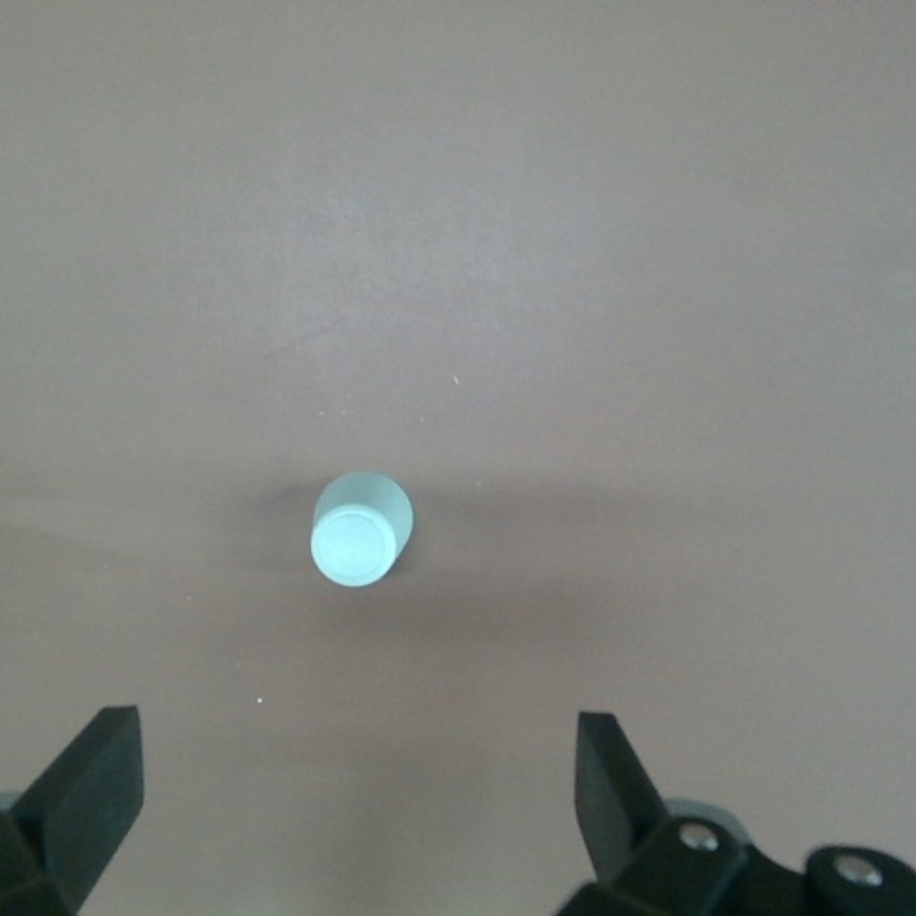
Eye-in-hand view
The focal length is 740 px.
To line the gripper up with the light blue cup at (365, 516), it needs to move 1.9 cm left.
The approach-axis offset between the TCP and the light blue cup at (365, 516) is 32.1 cm.
